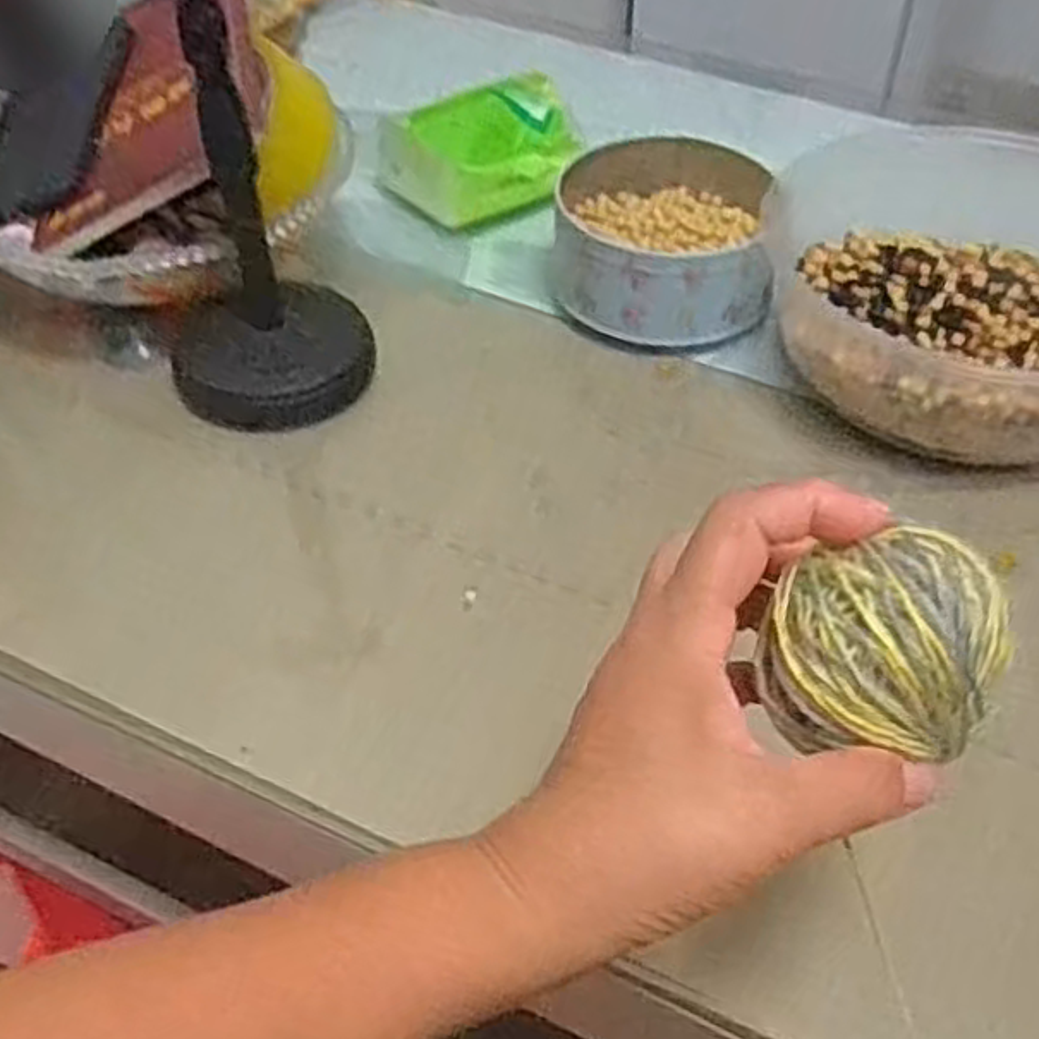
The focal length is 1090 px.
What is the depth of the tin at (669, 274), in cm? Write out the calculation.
Endpoints: (548, 264), (770, 264)
Real span ≈ 13.0 cm
Span in pixels = 770 − 548 = 222 px
Depth = focal length × real span / span in pixels = 1090 × 13.0 / 222 = 63.8 cm
